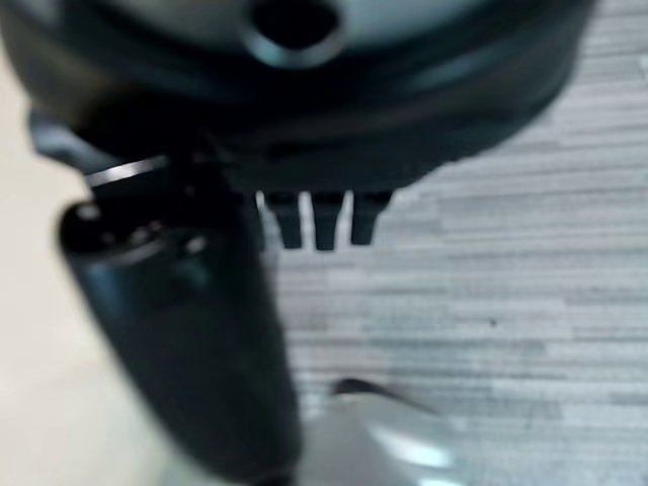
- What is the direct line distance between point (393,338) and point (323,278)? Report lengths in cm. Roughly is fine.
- 19 cm.
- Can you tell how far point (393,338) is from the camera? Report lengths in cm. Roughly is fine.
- 60 cm.
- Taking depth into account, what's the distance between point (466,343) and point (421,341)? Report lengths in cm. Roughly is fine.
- 8 cm.
